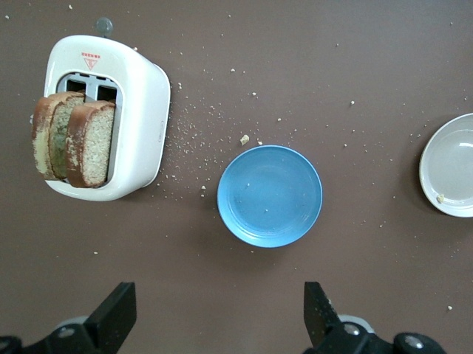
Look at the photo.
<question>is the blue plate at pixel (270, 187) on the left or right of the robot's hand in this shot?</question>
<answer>right</answer>
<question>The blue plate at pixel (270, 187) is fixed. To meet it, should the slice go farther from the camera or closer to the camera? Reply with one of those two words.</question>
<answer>farther</answer>
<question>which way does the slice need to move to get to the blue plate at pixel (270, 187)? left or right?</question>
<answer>right</answer>
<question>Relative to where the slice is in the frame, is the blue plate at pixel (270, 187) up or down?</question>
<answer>down</answer>
